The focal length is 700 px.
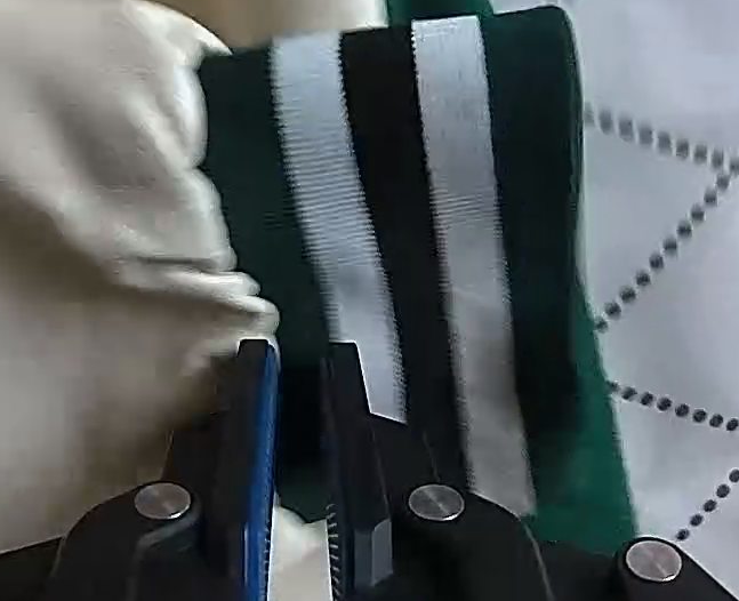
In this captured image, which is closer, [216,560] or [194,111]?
[216,560]

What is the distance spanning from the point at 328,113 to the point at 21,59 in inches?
2.19

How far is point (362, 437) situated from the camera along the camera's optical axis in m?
0.10

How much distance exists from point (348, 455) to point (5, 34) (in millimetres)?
93

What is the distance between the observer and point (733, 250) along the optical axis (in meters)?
0.17

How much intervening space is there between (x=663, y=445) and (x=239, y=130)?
134 millimetres

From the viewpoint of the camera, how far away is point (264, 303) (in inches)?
4.72

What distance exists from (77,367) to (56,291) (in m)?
0.01

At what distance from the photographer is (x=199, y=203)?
4.47 inches

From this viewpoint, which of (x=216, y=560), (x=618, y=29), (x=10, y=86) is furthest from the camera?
(x=618, y=29)

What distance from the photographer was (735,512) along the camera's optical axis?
0.17 metres

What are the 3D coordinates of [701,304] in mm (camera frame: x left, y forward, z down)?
(-87, 168, 4)

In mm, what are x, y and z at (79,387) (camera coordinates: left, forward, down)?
(53, 122, 18)

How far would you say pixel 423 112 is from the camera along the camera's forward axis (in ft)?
0.37

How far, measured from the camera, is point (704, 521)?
0.17 metres

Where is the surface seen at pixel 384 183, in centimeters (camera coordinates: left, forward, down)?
(-0.3, 11.7, -2.0)

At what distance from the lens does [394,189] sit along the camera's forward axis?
0.385ft

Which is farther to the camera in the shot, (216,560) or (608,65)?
(608,65)

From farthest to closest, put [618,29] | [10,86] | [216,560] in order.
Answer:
[618,29] → [10,86] → [216,560]

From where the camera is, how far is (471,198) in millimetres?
118

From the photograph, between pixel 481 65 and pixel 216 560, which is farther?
pixel 481 65

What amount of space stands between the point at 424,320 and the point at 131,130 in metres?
0.06

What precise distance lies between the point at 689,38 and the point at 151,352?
150 mm
